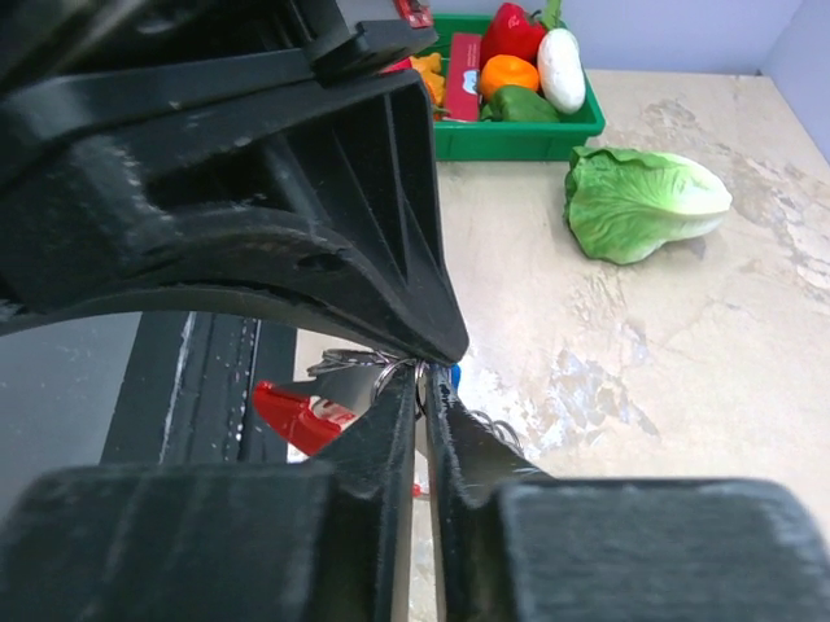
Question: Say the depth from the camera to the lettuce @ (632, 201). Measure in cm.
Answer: The distance between the lens and the lettuce @ (632, 201) is 53.0 centimetres.

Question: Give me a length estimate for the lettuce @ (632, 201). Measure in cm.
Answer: Lengthwise, the lettuce @ (632, 201) comes in at around 17.2 centimetres.

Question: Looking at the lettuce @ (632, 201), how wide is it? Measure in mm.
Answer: The real-world width of the lettuce @ (632, 201) is close to 110 millimetres.

